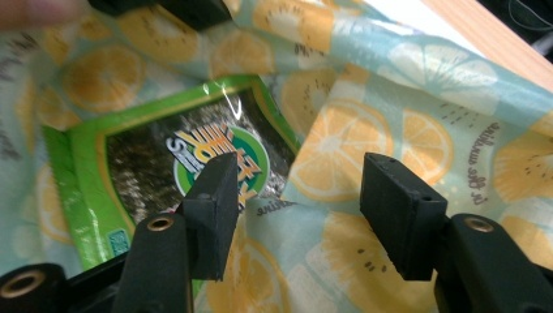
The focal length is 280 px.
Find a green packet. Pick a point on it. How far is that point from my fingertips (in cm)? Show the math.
Where the fingertips would meet: pixel (298, 172), depth: about 11.2 cm
Green packet: pixel (129, 159), depth: about 14.6 cm
Forward = object depth - fingertip depth = 14.6 - 11.2 = 3.4 cm
Right of the fingertips: about -8.5 cm
Down from the fingertips: about -0.5 cm
Straight-line distance = sqrt(forward^2 + right^2 + down^2) = sqrt(3.4^2 + (-8.5)^2 + (-0.5)^2) = 9.2 cm
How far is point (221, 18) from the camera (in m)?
0.15
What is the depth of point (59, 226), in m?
0.14
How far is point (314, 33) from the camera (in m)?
0.13
